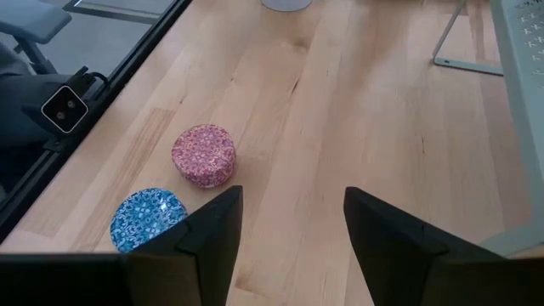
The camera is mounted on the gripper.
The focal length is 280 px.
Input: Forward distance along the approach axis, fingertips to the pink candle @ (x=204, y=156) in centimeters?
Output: approximately 15.4 centimetres
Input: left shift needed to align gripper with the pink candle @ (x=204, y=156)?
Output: yes
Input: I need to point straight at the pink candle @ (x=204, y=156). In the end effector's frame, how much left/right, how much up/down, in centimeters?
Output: left: 7.5 centimetres, down: 4.4 centimetres
